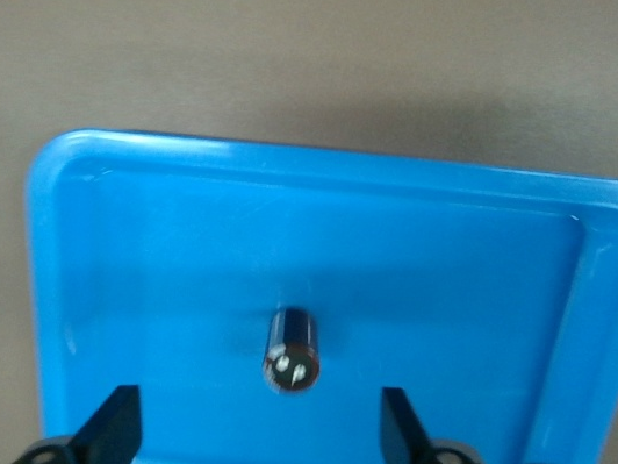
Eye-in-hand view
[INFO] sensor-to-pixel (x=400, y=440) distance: 12.4 cm
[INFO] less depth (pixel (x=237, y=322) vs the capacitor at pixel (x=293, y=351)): The capacitor at pixel (x=293, y=351)
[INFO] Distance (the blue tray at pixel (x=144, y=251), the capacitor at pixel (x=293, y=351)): 10.8 cm
